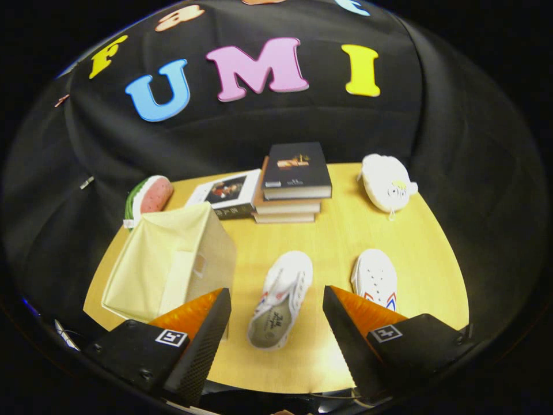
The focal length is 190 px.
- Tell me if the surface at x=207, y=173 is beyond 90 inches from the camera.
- no
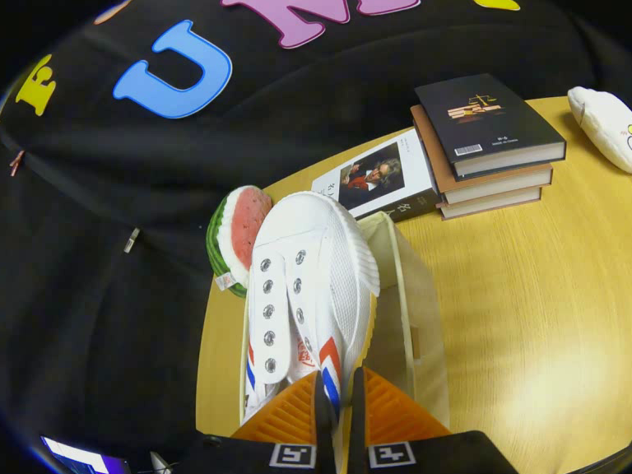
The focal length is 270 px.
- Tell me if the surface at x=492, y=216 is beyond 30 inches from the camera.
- no
